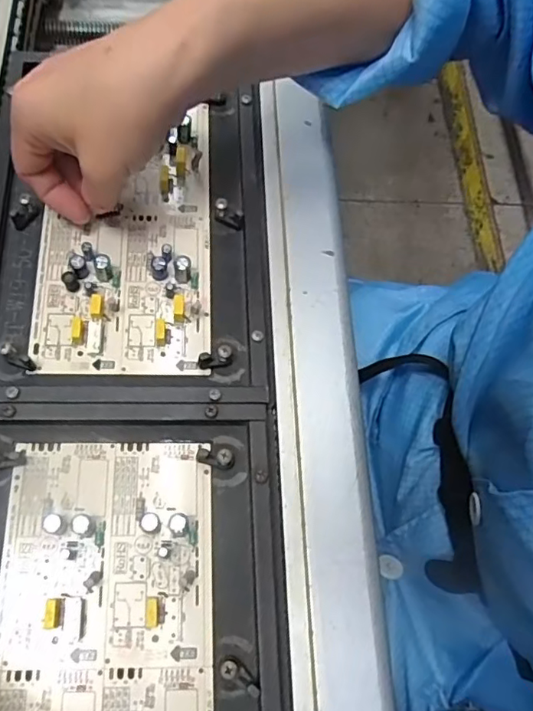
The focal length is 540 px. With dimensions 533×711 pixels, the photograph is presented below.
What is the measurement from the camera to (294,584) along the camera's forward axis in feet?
0.871

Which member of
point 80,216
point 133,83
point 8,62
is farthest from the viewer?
point 8,62

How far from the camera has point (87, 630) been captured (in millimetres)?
245

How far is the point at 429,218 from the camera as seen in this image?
1.436 metres

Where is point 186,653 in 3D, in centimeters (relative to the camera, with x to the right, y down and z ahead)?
(-3.9, 14.4, 24.9)

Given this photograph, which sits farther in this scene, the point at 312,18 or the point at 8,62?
the point at 8,62

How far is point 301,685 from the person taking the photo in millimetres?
247

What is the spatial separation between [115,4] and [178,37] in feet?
1.335

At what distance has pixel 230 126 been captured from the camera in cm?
38.4

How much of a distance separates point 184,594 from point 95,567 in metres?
0.047

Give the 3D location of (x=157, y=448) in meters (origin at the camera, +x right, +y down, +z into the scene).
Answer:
(-0.060, 0.051, 0.286)

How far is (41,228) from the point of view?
0.326 metres

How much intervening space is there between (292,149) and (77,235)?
0.506 feet

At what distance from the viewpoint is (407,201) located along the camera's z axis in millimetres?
1438

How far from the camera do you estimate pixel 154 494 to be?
276 mm

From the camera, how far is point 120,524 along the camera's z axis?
26.7 centimetres

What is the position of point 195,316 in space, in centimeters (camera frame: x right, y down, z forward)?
(-4.4, -2.3, 32.0)

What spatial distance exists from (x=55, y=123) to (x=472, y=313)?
0.271 m

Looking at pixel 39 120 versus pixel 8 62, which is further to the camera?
pixel 8 62

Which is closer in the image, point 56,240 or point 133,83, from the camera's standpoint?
point 133,83

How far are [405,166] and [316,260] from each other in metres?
1.273

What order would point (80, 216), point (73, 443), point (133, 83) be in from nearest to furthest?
point (133, 83), point (73, 443), point (80, 216)

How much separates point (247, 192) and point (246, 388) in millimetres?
139
